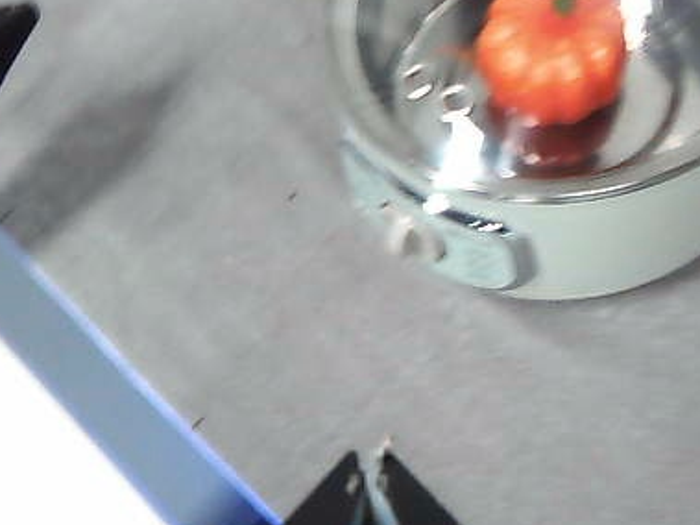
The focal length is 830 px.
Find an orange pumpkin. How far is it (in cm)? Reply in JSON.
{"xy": [549, 54], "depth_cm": 42.9}
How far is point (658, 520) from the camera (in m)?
0.43
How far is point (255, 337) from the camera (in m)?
0.52
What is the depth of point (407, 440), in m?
0.48
